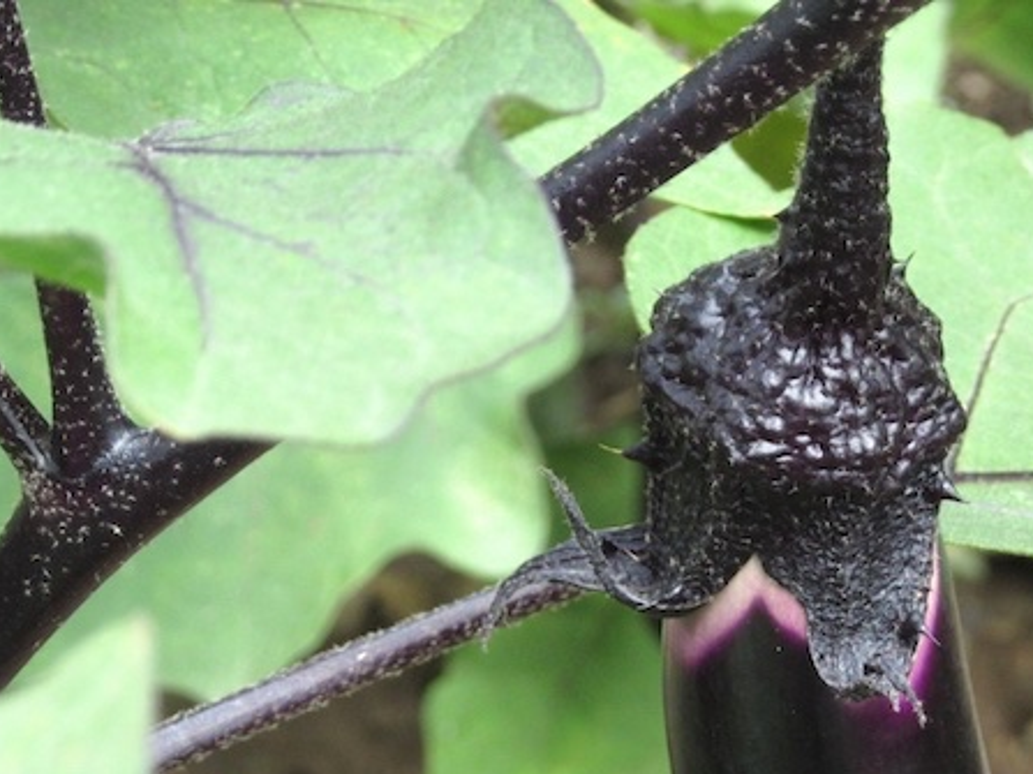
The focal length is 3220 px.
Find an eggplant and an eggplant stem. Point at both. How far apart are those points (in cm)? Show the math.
Eggplant: pixel (814, 622), depth ≈ 44.2 cm
Eggplant stem: pixel (842, 202), depth ≈ 42.1 cm
Offset in the image plane ≈ 5.5 cm
Depth offset = 44.2 − 42.1 = 2.1 cm
Straight-line distance = √(offset in the image plane² + depth offset²) = √(5.5² + 2.1²) = 5.9 cm
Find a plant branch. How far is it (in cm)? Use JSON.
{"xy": [375, 657], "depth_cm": 47.5}
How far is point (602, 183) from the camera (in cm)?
39.4
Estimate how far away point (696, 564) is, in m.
0.445
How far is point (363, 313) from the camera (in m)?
0.356
